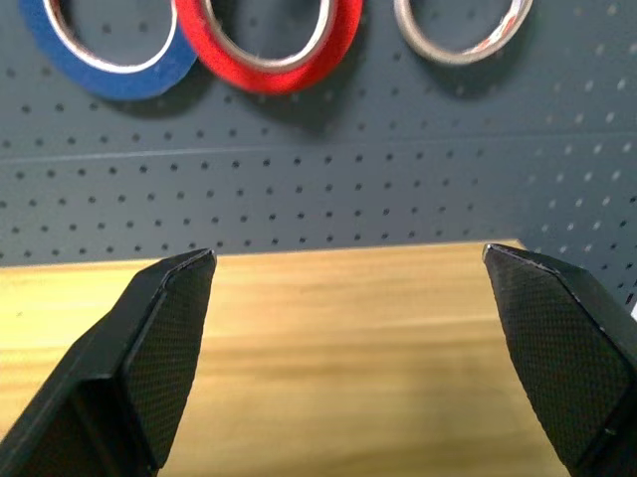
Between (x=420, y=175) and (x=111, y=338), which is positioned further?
(x=420, y=175)

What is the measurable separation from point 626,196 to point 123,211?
17.23 inches

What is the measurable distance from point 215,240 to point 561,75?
297 mm

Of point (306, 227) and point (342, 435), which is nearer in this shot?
point (342, 435)

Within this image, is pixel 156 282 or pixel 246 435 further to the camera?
pixel 246 435

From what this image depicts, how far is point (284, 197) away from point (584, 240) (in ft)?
0.952

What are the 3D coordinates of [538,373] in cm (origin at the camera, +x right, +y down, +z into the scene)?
(4.5, 2.7, 7.8)

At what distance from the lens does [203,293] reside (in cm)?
9.4

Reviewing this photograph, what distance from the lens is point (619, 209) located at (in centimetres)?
35.4

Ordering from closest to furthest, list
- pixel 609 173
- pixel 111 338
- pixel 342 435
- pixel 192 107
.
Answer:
pixel 111 338 < pixel 342 435 < pixel 192 107 < pixel 609 173

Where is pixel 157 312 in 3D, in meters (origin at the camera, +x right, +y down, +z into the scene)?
(-0.027, 0.013, 0.068)

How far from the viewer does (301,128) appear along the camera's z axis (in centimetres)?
29.0

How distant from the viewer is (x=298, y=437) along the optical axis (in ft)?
0.665

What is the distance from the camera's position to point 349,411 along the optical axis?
212 millimetres

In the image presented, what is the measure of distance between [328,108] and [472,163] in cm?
12.6

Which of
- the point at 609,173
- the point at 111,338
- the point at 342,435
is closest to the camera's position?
the point at 111,338

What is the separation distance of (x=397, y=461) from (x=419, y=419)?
0.083 feet

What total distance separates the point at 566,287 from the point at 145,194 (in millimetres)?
309

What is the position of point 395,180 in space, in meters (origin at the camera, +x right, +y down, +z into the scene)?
(0.068, -0.046, 0.320)

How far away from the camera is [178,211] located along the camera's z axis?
32.7cm

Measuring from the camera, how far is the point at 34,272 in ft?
1.062

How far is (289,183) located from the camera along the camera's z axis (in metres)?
0.316

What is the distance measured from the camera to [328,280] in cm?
29.9
